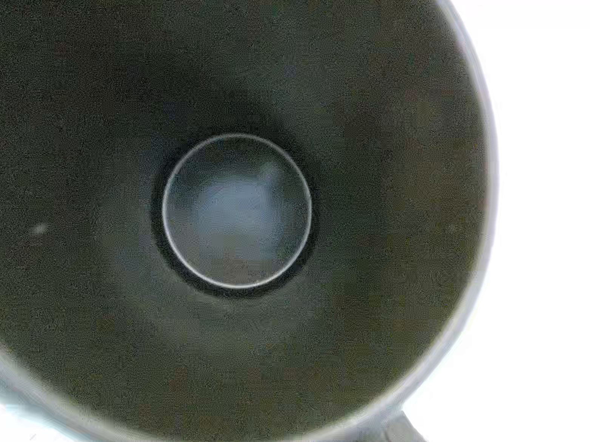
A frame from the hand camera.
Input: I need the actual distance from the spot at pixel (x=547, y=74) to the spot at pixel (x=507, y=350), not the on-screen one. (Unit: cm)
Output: 19.8 cm
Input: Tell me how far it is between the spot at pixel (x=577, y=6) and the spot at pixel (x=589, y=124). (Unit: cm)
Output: 9.2 cm
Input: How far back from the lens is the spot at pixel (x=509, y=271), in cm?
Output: 17.3 cm
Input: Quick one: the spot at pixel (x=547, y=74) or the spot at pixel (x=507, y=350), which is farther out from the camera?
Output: the spot at pixel (x=547, y=74)
